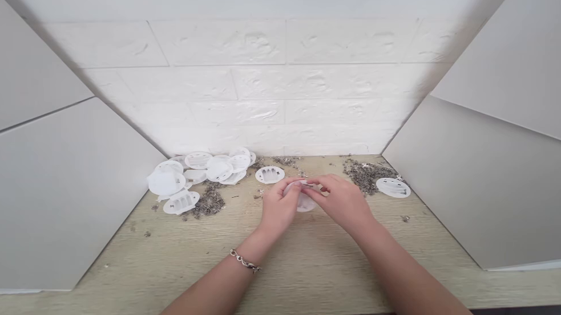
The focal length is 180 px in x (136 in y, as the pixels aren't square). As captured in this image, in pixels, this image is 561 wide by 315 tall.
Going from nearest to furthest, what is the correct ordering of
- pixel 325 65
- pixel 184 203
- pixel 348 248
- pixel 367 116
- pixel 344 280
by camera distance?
pixel 344 280 < pixel 348 248 < pixel 325 65 < pixel 184 203 < pixel 367 116

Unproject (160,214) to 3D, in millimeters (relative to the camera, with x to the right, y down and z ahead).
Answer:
(-239, 153, 352)

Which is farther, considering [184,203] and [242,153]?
[242,153]

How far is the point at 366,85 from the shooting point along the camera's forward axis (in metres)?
0.355

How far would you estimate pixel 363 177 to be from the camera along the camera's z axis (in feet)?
1.406

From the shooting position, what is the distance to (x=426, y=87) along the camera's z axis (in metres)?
0.367

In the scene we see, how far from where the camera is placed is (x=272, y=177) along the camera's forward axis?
16.51 inches

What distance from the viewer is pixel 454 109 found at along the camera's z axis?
334 mm

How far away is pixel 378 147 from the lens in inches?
19.54

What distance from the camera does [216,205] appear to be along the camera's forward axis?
1.189 feet

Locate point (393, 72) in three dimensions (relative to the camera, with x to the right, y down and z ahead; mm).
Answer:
(207, -207, 340)

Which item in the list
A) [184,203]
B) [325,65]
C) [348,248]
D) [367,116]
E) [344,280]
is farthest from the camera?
[367,116]

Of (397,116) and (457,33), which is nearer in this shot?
(457,33)

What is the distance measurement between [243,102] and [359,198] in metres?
0.316

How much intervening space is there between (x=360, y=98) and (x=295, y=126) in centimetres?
15.4

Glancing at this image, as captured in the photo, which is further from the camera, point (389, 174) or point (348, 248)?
point (389, 174)

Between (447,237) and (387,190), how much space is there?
0.136 meters

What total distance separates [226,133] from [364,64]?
0.330 meters

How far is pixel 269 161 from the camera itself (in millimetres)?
491

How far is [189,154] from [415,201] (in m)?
0.553

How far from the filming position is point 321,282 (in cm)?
24.6

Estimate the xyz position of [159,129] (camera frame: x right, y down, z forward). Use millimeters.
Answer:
(-286, -87, 429)

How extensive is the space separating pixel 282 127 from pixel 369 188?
27.3 centimetres
